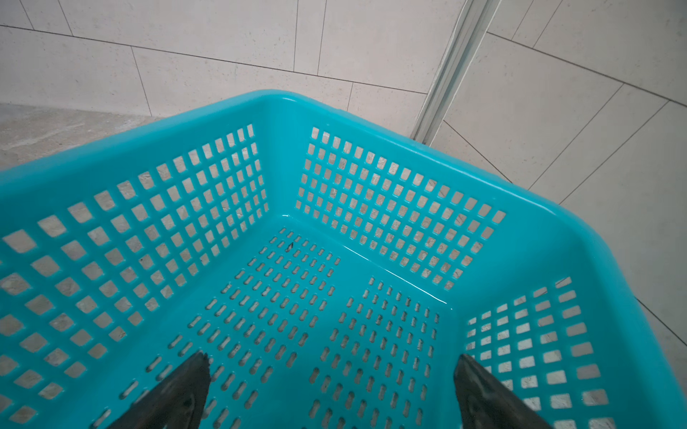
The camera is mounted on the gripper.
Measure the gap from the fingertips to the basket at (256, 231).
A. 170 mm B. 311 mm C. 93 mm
A. 170 mm
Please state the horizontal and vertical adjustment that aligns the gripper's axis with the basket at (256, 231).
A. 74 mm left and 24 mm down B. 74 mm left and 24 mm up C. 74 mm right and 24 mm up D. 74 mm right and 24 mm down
A. 74 mm left and 24 mm down
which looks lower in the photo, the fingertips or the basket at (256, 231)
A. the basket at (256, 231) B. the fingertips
B. the fingertips
